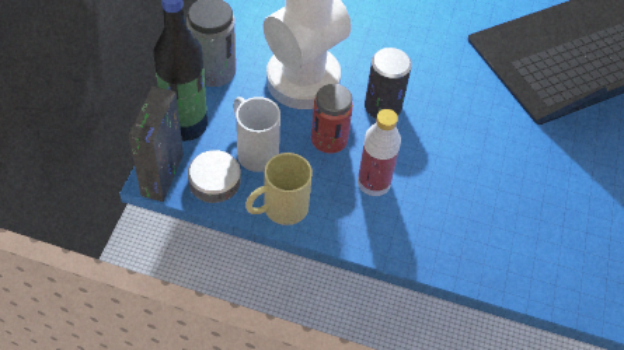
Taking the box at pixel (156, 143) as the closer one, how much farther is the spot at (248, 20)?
roughly 36 centimetres

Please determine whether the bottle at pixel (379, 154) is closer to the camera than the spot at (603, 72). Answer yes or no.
yes

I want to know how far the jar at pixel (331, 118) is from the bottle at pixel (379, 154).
roughly 11 centimetres

